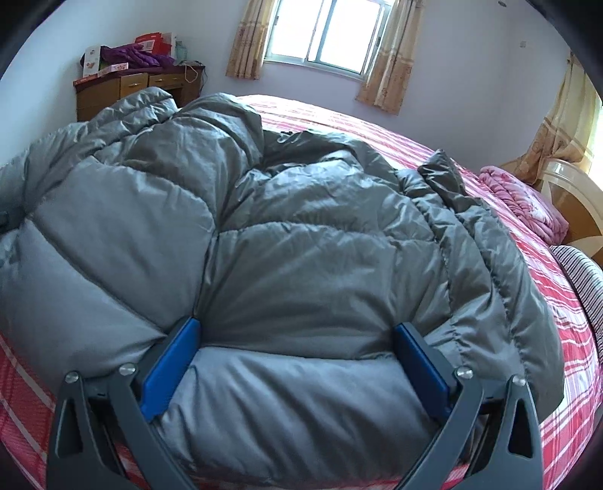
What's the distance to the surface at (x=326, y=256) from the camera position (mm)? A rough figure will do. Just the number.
116
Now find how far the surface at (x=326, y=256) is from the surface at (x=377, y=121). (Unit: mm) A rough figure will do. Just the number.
2209
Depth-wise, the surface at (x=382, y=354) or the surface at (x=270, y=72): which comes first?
surface at (x=382, y=354)
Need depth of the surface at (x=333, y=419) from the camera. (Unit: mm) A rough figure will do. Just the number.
73
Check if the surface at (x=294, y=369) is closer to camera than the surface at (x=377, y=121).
yes
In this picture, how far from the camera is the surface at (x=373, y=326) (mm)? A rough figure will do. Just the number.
106
